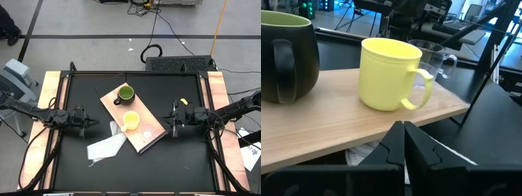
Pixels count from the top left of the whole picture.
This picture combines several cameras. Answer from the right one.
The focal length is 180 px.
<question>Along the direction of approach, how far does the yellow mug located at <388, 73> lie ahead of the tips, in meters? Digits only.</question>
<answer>0.140</answer>
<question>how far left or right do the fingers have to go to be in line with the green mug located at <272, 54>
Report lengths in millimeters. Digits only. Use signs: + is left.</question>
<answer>138</answer>
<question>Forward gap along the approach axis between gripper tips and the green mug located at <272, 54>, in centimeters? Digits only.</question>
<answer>10.2</answer>
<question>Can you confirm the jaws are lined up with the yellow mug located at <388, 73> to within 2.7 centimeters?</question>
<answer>Yes</answer>
